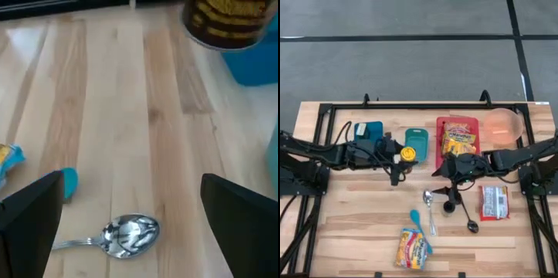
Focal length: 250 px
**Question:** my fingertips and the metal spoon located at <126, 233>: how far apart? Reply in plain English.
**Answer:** The distance separating the metal spoon located at <126, 233> from the fingertips is 5.2 inches.

